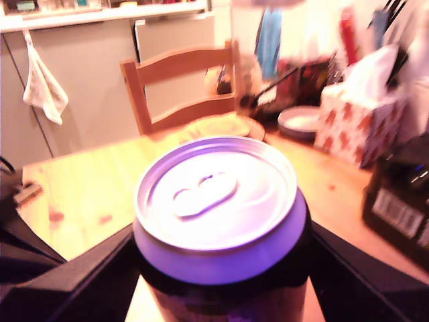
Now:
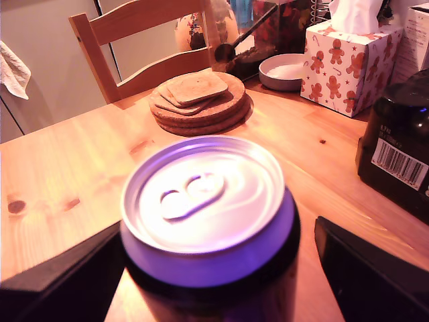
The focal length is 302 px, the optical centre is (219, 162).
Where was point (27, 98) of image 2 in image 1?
[61, 123]
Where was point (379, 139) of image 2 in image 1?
[381, 189]
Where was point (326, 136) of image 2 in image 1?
[335, 183]
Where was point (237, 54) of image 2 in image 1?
[260, 104]
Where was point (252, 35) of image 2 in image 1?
[274, 89]
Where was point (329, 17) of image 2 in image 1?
[343, 81]
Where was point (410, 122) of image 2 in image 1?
[407, 177]
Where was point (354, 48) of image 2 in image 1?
[363, 110]
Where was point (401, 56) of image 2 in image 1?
[406, 119]
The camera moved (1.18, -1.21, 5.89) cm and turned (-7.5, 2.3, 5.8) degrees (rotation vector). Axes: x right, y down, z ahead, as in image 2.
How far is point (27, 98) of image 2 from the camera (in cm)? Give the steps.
Match in image 1: (61, 123)
Lens distortion: small
Corrected for the turn = (61, 123) rotated by (7.5, -2.3, -5.8) degrees = (36, 98)
Shift in x = 36 - 27 = 9 px, too small to triangulate
Depth ≈ 149.5 cm
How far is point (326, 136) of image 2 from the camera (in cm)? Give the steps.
Match in image 1: (335, 183)
Lens distortion: small
Corrected for the turn = (335, 183) rotated by (7.5, -2.3, -5.8) degrees = (321, 132)
Shift in x = 321 - 326 = -5 px, too small to triangulate
Depth ≈ 47.7 cm
